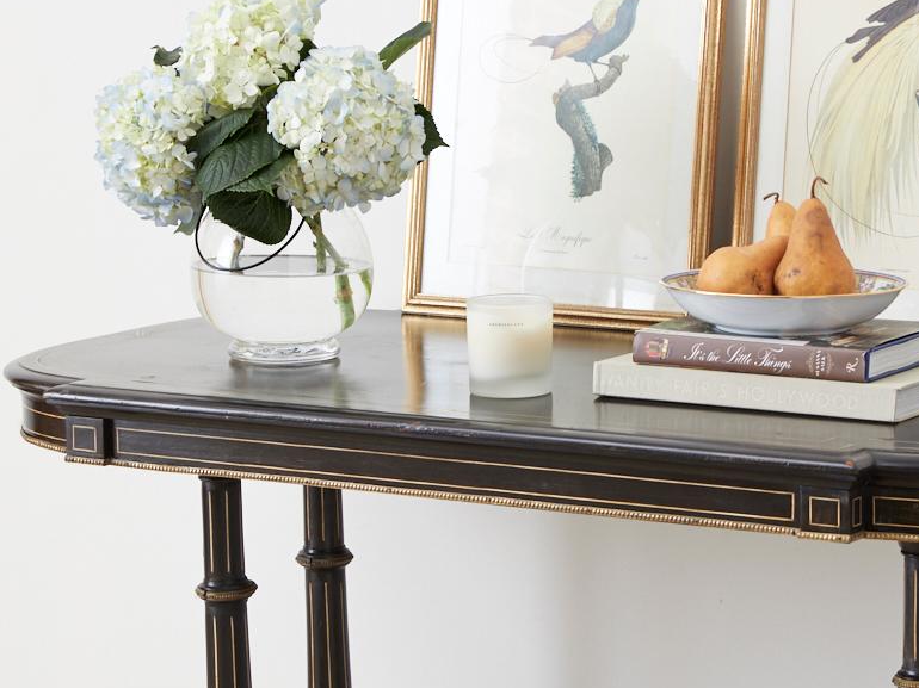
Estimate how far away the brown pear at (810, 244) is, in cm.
212.1
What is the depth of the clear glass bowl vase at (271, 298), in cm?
235.5
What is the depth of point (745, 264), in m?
2.141
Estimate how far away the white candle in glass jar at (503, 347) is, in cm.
214.1
